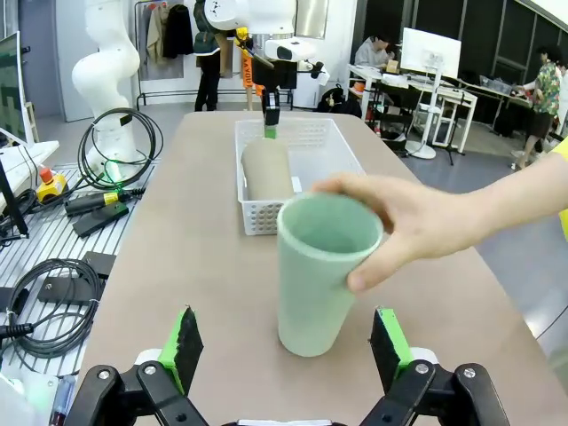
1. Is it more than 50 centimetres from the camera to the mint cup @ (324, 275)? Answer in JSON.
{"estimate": false}
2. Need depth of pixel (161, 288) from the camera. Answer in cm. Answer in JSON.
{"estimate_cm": 40}
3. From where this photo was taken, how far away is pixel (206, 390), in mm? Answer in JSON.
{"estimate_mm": 292}
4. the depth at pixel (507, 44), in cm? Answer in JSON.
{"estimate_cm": 334}
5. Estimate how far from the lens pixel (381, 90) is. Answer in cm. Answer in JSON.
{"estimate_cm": 257}
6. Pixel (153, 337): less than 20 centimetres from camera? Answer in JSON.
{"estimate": false}
